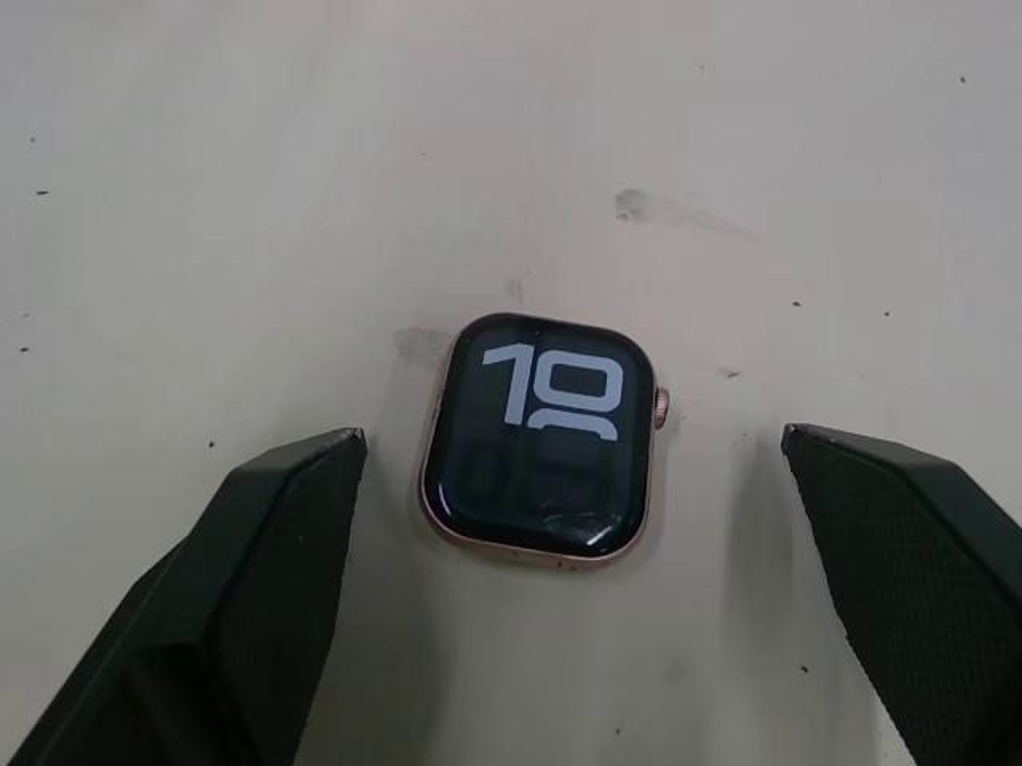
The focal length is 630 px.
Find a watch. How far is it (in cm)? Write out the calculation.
Location: (551, 407)
Endpoints: (521, 558), (566, 323)
Span in the image = √((566 − 521)² + (558 − 323)²) = 239 px
Real span ≈ 3.9 cm
Depth = focal length × real span / span in the image = 630 × 3.9 / 239 = 10.3 cm
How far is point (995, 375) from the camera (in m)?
0.117
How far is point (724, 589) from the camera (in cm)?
9.7
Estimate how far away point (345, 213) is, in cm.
12.5
